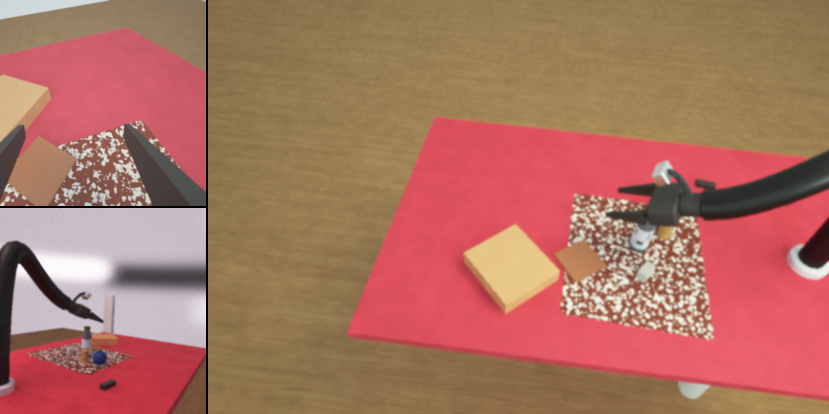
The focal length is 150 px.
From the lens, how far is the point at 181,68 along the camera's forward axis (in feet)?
1.61

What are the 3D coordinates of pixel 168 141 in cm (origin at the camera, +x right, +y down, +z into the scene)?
(12.2, 7.5, 31.2)

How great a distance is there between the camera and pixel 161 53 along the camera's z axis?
21.69 inches

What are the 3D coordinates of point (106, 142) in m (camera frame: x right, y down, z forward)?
(0.004, 0.077, 0.294)

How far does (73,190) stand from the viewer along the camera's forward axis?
229 millimetres

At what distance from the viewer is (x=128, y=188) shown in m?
0.24

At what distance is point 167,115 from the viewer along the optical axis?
1.176 ft

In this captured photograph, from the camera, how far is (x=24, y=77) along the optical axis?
1.364ft

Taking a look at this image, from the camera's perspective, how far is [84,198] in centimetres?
22.4

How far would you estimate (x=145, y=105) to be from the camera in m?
0.37

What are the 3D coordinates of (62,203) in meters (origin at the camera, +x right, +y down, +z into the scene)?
(-0.062, 0.153, 0.215)

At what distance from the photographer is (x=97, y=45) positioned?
574 mm

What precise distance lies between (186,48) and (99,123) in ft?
8.37
